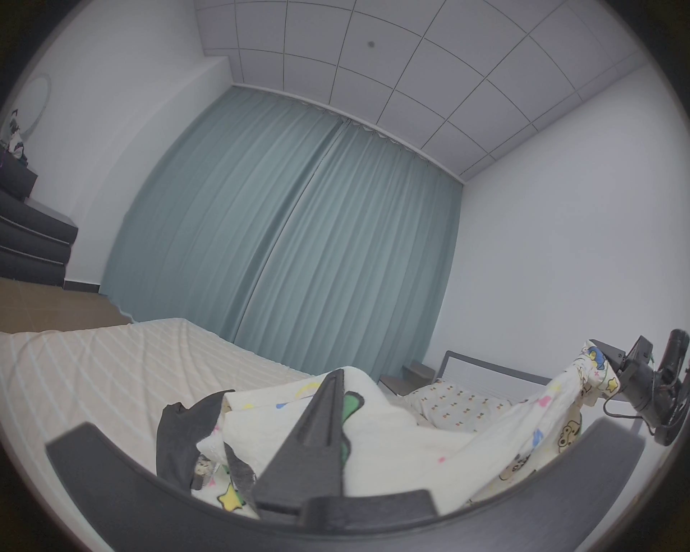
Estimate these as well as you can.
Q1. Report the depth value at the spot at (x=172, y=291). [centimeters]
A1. 121.4

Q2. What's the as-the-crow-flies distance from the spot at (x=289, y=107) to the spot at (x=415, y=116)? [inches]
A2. 55.2

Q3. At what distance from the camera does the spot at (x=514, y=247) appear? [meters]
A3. 1.117

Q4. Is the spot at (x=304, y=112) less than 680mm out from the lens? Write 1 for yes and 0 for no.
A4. 0

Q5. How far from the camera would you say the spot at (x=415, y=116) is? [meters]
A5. 1.487

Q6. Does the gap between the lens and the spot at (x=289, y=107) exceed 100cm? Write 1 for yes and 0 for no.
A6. 1

